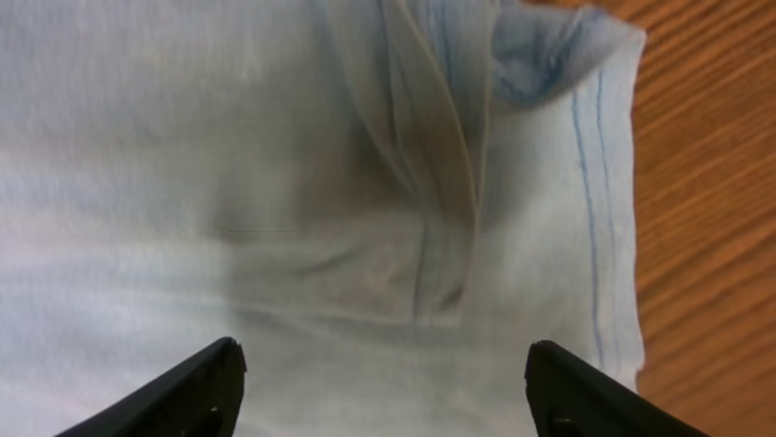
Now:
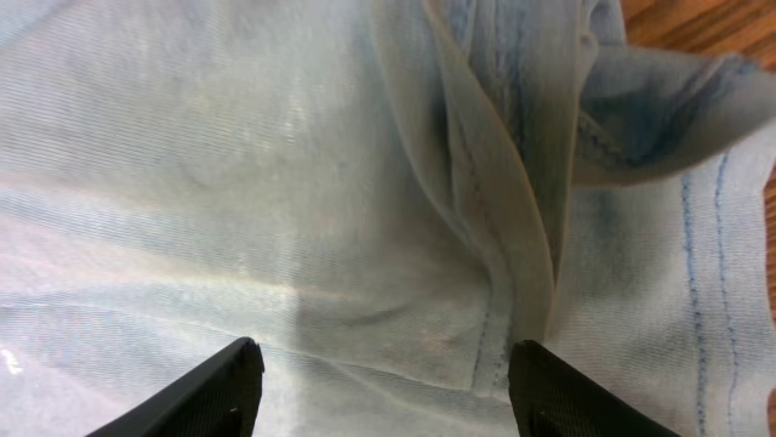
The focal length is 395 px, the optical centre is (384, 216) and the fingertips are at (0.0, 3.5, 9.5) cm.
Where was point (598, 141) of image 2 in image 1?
[505, 81]
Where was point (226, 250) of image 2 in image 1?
[173, 209]
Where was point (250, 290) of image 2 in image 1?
[196, 252]
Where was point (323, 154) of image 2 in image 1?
[278, 103]
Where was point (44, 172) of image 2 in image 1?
out of view
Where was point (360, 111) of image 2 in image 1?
[311, 62]
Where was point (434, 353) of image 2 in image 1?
[378, 293]
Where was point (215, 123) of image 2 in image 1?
[168, 74]
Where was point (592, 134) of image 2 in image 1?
[501, 75]
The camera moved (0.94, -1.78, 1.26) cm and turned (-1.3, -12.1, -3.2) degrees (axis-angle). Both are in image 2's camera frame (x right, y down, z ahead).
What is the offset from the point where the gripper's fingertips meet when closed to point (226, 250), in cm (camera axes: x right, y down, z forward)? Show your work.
Same point in image 1: (173, 209)
Lens distortion: small
Corrected for the turn = (173, 209) rotated by (1.3, 12.1, 3.2) degrees = (271, 192)
Parallax in y = 192 − 250 = -58 px
Pixels from centre = 192 − 216 = -24 px
Depth = (focal length × move down − pixels from centre × move ahead) / parallax = (395 × (-1.78) − (-24) × 1.26) / (-58) = (-703.1 − (-30.24)) / (-58) = -672.86 / (-58) = 11.6 cm
Right of the camera = (x − centre x) × depth / focal length = (226 − 384) × 11.6 / 395 = -4.6 cm
Down from the camera = (y − centre y) × depth / focal length = (250 − 216) × 11.6 / 395 = 1.0 cm
Offset = (right, down, depth) − fingertips = (-4.6, 1.0, 11.6) − (0.0, 3.5, 9.5) = (-4.6, -2.5, 2.1) cm
Would the fingertips close on that exact spot? no
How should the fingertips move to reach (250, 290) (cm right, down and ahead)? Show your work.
Same point in image 1: (196, 252)
Lens distortion: small
Corrected for the turn = (196, 252) rotated by (1.3, 12.1, 3.2) degrees = (289, 233)
Parallax in y = 233 − 290 = -57 px
Pixels from centre = 233 − 216 = 17 px
Depth = (focal length × move down − pixels from centre × move ahead) / parallax = (395 × (-1.78) − 17 × 1.26) / (-57) = (-703.1 − 21.42) / (-57) = -724.52 / (-57) = 12.7 cm
Right of the camera = (x − centre x) × depth / focal length = (250 − 384) × 12.7 / 395 = -4.3 cm
Down from the camera = (y − centre y) × depth / focal length = (290 − 216) × 12.7 / 395 = 2.4 cm
Offset = (right, down, depth) − fingertips = (-4.3, 2.4, 12.7) − (0.0, 3.5, 9.5) = (-4.3, -1.1, 3.2) cm
Would the fingertips close on that exact spot? no
